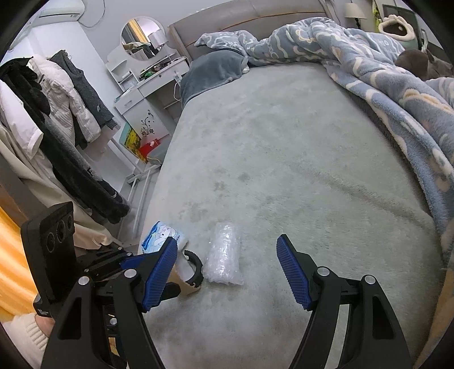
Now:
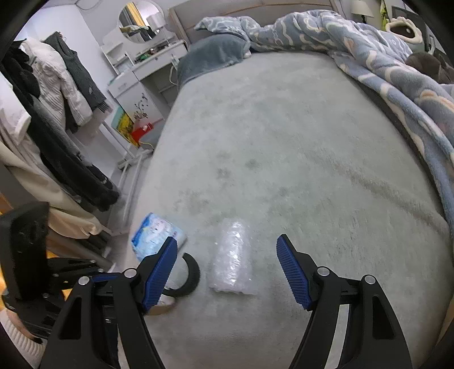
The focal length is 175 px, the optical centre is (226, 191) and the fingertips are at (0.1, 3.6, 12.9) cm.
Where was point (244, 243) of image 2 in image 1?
[232, 241]
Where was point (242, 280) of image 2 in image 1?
[229, 271]
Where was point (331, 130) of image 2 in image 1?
[315, 141]
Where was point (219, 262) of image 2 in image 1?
[211, 257]
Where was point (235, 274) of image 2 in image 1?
[223, 266]
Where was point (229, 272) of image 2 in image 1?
[218, 264]
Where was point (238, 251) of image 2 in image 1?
[226, 248]
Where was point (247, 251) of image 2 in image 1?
[234, 248]
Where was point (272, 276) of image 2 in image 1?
[257, 269]
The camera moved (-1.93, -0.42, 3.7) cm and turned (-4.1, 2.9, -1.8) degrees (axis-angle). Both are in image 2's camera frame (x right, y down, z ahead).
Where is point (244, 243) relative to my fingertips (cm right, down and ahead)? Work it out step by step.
Match in image 1: (232, 241)
Lens distortion: small
Without the rotation = (232, 241) rotated by (4.1, -2.9, 1.8) degrees = (222, 228)
Parallax in x = 222 - 244 = -22 px
Pixels from centre = 222 - 226 = -4 px
Depth = (focal length * move right - pixels from centre * move ahead) / parallax = (175 * (-1.93) - (-4) * 3.7) / (-22) = (-337.75 - (-14.8)) / (-22) = -322.95 / (-22) = 14.7 cm
Right of the camera: about 1.6 cm
Down from the camera: about 4.6 cm
Offset = (right, down, depth) - fingertips = (1.6, 4.6, 14.7) - (0.1, 3.6, 12.9) = (1.5, 1.0, 1.8) cm
Between the fingers? maybe
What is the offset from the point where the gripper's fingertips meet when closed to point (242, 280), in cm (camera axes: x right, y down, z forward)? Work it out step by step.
Match in image 1: (229, 271)
Lens distortion: small
Without the rotation = (229, 271) rotated by (4.1, -2.9, 1.8) degrees = (218, 256)
Parallax in x = 218 - 242 = -24 px
Pixels from centre = 218 - 226 = -8 px
Depth = (focal length * move right - pixels from centre * move ahead) / parallax = (175 * (-1.93) - (-8) * 3.7) / (-24) = (-337.75 - (-29.6)) / (-24) = -308.15 / (-24) = 12.8 cm
Right of the camera: about 1.3 cm
Down from the camera: about 7.2 cm
Offset = (right, down, depth) - fingertips = (1.3, 7.2, 12.8) - (0.1, 3.6, 12.9) = (1.2, 3.6, -0.1) cm
Between the fingers? no
